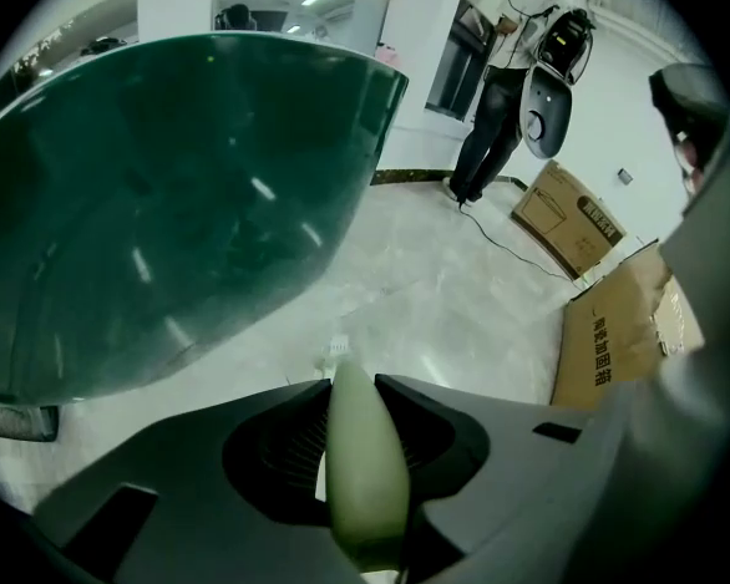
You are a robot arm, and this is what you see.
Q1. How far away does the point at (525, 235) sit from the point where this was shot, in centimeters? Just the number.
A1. 111.5

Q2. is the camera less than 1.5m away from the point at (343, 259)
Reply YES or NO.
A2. YES

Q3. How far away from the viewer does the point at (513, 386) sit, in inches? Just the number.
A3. 20.4

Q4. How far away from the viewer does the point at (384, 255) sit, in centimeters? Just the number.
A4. 68.8

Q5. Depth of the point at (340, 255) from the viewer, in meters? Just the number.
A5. 0.643

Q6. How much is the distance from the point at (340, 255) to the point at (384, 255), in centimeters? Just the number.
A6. 16.3

